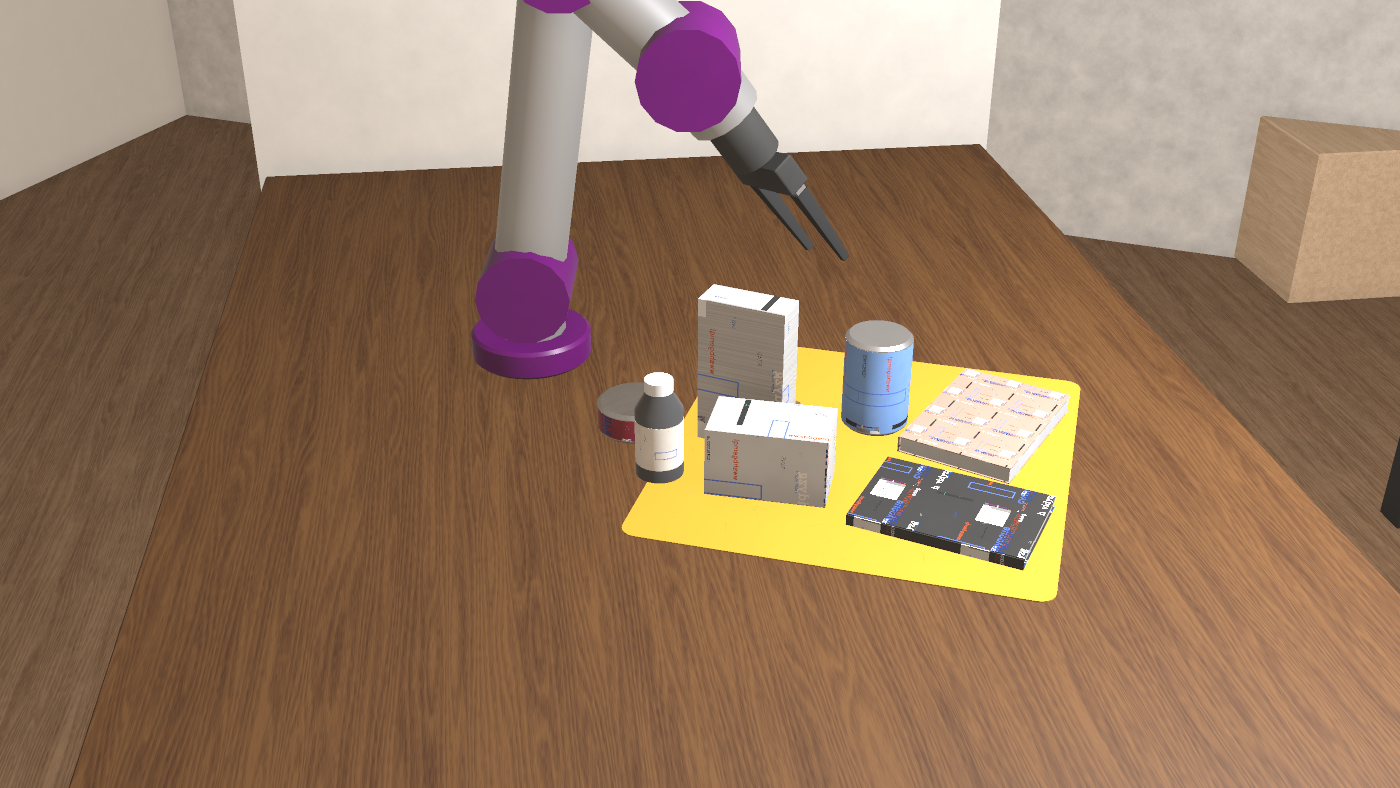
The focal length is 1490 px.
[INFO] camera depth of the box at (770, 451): 1.49 m
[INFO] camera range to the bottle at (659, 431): 1.52 m
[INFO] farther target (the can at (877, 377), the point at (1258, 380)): the point at (1258, 380)
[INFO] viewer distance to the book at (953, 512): 1.48 m
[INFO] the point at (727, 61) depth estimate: 1.52 m
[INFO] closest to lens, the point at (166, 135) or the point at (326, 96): the point at (326, 96)
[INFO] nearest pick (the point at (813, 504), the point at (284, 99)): the point at (813, 504)
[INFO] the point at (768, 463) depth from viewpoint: 1.50 m
